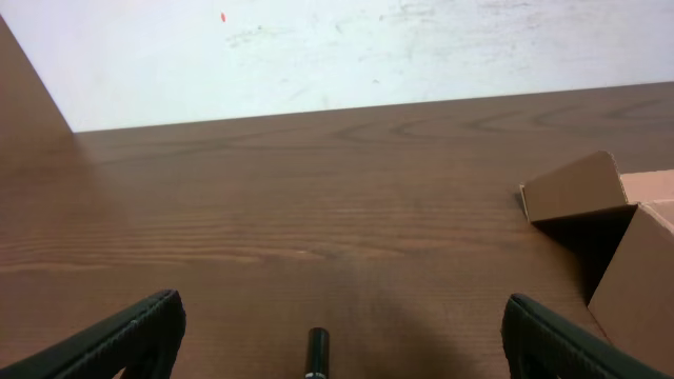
Prompt: Could you estimate how far the spot at (413, 67) is from the camera in millimeters? No need to be exact.
Response: 544 mm.

Prompt: How far back from the lens is the spot at (161, 26) in millimeters? No need to be exact.
Response: 525 mm.

Prompt: distance the spot at (161, 26) and the spot at (482, 257)
(in millimeters) No need to be exact.
Response: 556 mm.

Prompt: Say the depth of the spot at (282, 307). (in millimeters) No need to be exact.
Response: 283 mm.

Prompt: I wonder if the spot at (191, 330) is further away from the camera than the spot at (598, 131). (Y/N)
Response: N.

Prompt: For this image, determine the depth of the spot at (342, 257). (in millimeters) No need to be exact.
Response: 322 mm.

Prompt: So how far away from us is the spot at (482, 257) in this picture in millimeters? No need to be exact.
Response: 304 mm.

